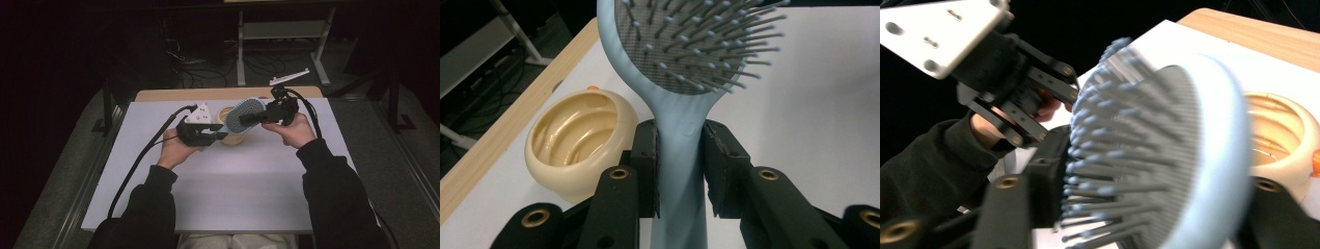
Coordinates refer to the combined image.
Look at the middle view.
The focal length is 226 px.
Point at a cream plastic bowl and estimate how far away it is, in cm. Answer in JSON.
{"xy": [577, 142], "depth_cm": 25.6}
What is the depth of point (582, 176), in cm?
17.1
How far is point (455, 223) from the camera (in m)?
0.27
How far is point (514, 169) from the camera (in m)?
0.30
